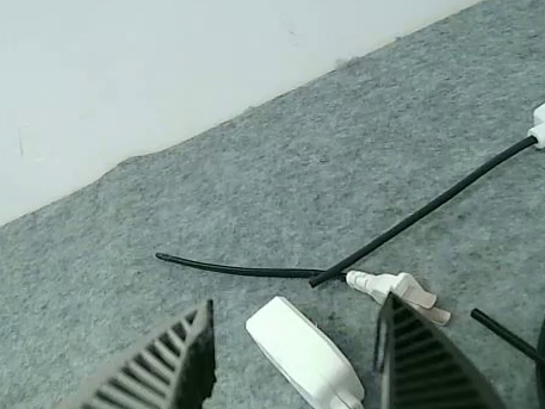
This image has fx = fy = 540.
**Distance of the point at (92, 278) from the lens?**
~34.4cm.

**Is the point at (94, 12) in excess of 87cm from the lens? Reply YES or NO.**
NO.

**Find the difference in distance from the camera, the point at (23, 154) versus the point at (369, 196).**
~11.9cm.

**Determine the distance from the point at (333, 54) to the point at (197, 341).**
~34.6cm.

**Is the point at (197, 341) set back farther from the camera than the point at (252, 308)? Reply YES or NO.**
NO.

